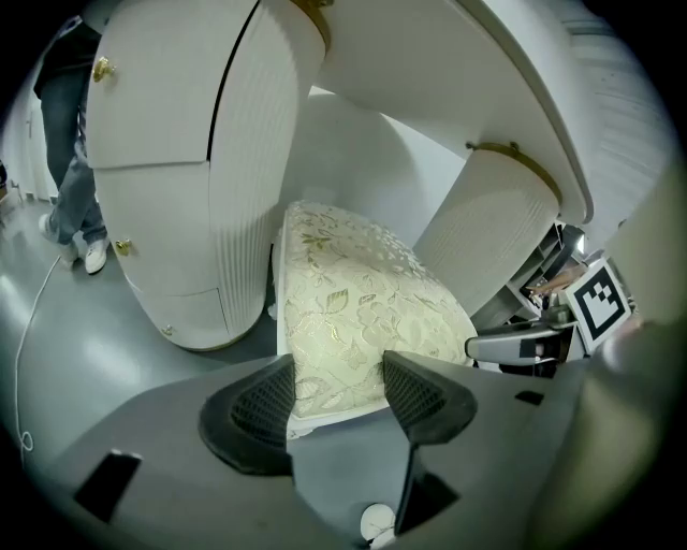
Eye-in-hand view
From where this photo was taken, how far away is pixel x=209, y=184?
That's 0.154 metres.
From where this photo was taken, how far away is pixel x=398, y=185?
That's 0.588 metres.
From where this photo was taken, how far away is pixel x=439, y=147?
That's 0.479 metres.
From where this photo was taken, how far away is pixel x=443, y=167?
That's 0.531 metres.
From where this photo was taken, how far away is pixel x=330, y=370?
That's 0.097 metres.
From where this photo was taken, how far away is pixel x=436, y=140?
That's 0.414 metres.
